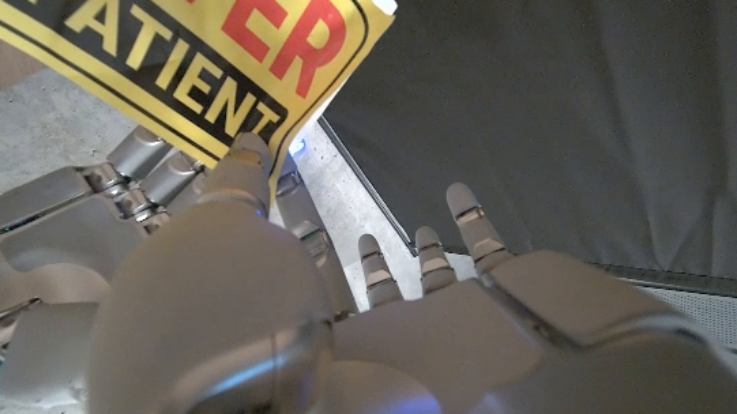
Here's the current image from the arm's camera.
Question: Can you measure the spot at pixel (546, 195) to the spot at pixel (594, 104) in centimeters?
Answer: 18.7

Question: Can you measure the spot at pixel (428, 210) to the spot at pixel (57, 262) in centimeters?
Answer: 77.7

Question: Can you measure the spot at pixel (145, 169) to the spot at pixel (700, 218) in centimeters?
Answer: 70.0

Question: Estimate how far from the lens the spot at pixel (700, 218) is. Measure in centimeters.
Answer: 49.0

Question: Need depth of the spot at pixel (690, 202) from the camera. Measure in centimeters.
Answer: 48.3

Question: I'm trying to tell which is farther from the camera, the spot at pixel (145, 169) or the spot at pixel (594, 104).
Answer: spot at pixel (594, 104)

